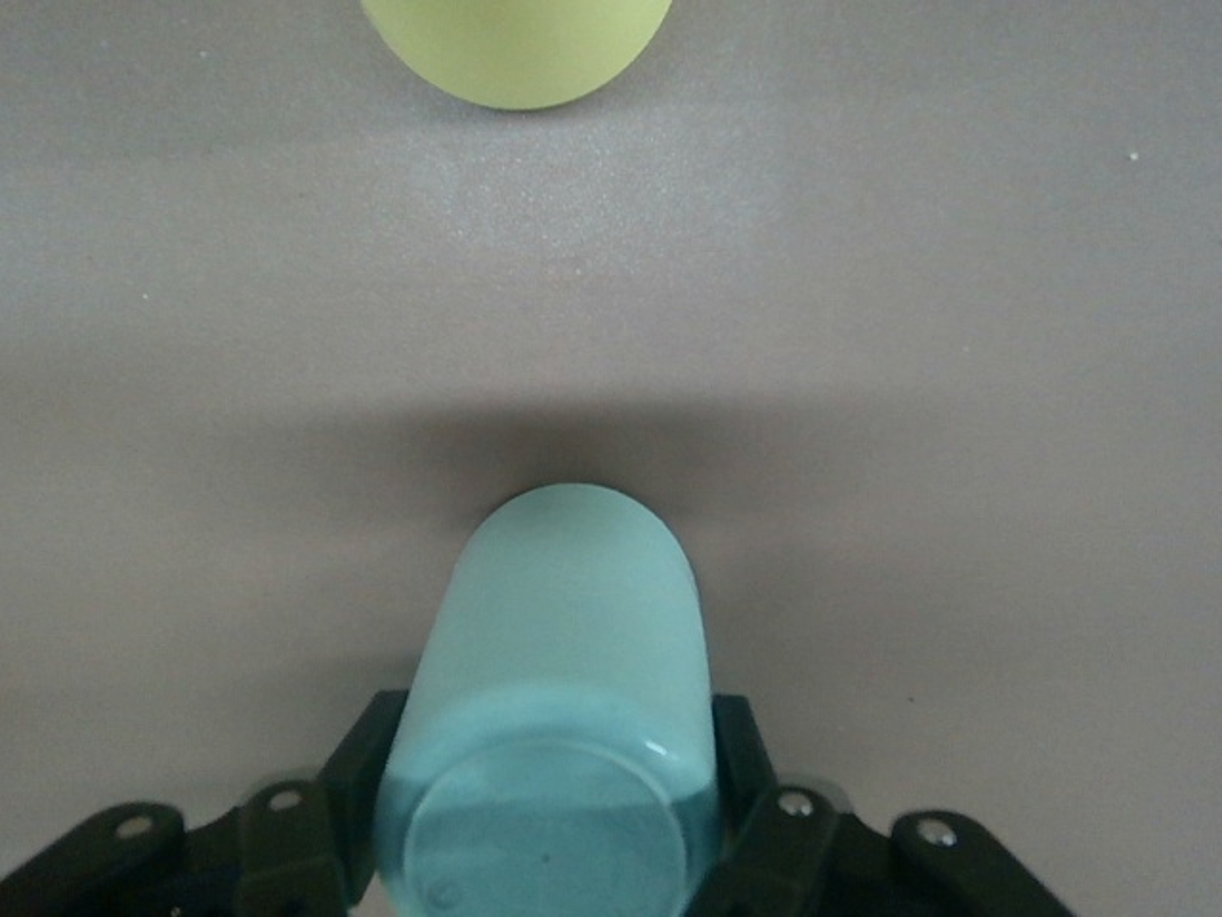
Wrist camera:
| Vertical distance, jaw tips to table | 0.034 meters. |
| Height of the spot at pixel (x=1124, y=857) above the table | 0.000 meters. |
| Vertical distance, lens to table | 0.183 meters. |
